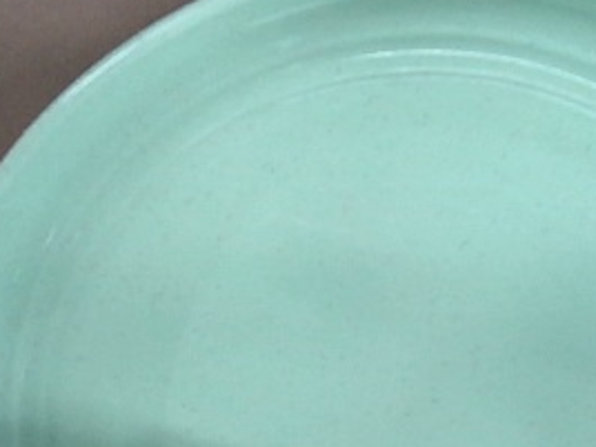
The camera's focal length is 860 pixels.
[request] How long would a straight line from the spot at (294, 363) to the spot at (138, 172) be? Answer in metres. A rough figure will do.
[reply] 0.05 m
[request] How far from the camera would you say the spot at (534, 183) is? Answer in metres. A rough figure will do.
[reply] 0.17 m
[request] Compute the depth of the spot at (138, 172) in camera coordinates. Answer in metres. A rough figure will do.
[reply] 0.17 m
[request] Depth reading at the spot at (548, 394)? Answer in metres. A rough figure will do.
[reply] 0.18 m
